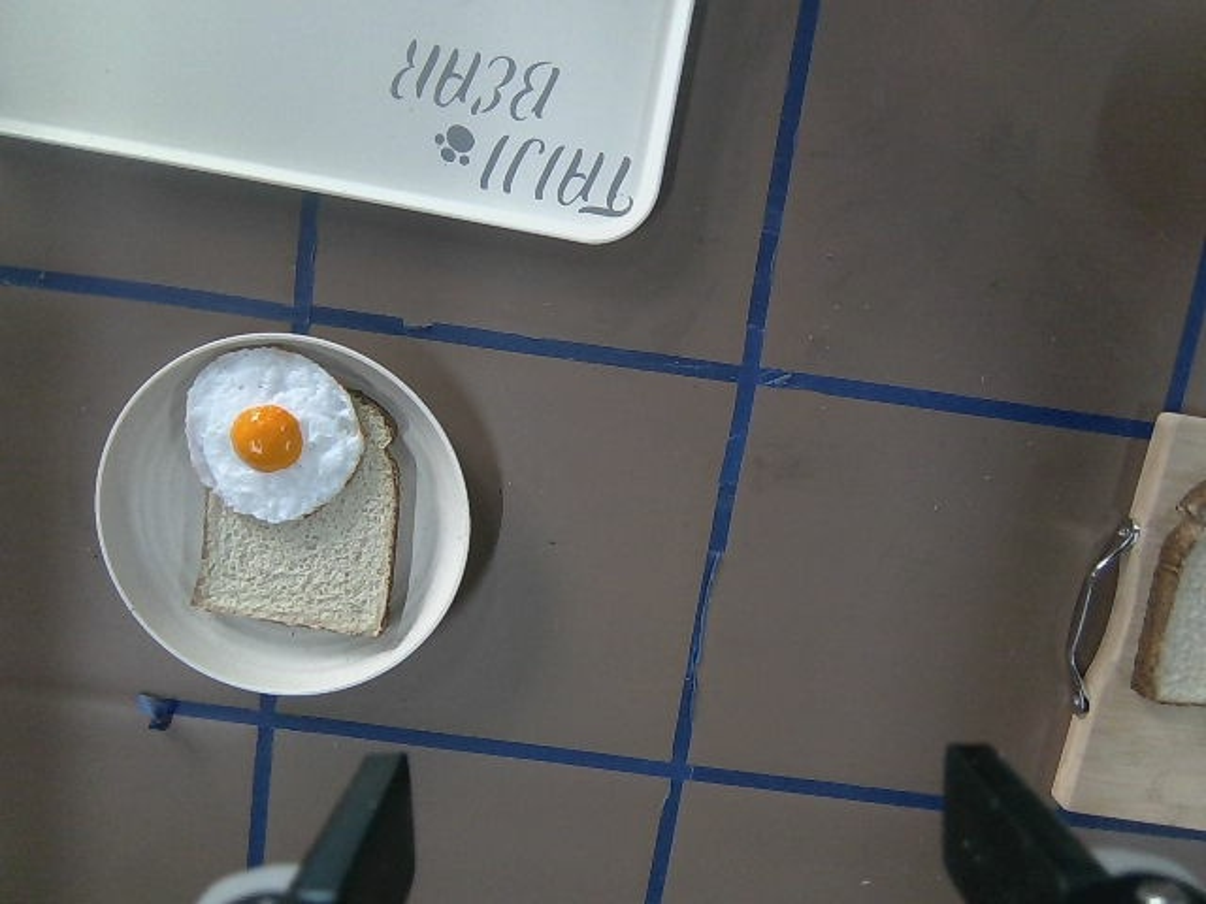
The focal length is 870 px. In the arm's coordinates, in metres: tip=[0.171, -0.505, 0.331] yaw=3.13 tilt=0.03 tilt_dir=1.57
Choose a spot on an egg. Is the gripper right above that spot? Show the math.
Egg: at (274, 437)
Spot straight below the gripper: (630, 482)
Offset right in the picture ≈ -0.183 m
Offset up in the picture ≈ 0.032 m
Picture right, in the arm's axes = (cos(yaw), sin(yaw)) = (cos(3.13), sin(3.13)) = (-1.000, 0.012)
Picture up, in the arm's axes = (-sin(yaw), cos(yaw)) = (-0.012, -1.000)
Move = offset right × picture right + offset up × picture up = -0.183 × (-1.000, 0.012) + 0.032 × (-0.012, -1.000) = (0.183, -0.034) m
Target = tip + move = (0.171, -0.505) + (0.183, -0.034) = (0.354, -0.539) m
Distance to move = √(0.183² + (-0.034)²) = 0.186 m
Lined up (within 0.02 m)? 0.186 ≥ 0.02, so no
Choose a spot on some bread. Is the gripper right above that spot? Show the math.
Bread: at (315, 569)
Spot straight below the gripper: (630, 482)
Offset right in the picture ≈ -0.173 m
Offset up in the picture ≈ -0.043 m
Picture right, in the arm's axes = (cos(yaw), sin(yaw)) = (cos(3.13), sin(3.13)) = (-1.000, 0.012)
Picture up, in the arm's axes = (-sin(yaw), cos(yaw)) = (-0.012, -1.000)
Move = offset right × picture right + offset up × picture up = -0.173 × (-1.000, 0.012) + (-0.043) × (-0.012, -1.000) = (0.174, 0.041) m
Target = tip + move = (0.171, -0.505) + (0.174, 0.041) = (0.345, -0.464) m
Distance to move = √(0.174² + 0.041²) = 0.179 m
Lined up (within 0.02 m)? 0.179 ≥ 0.02, so no
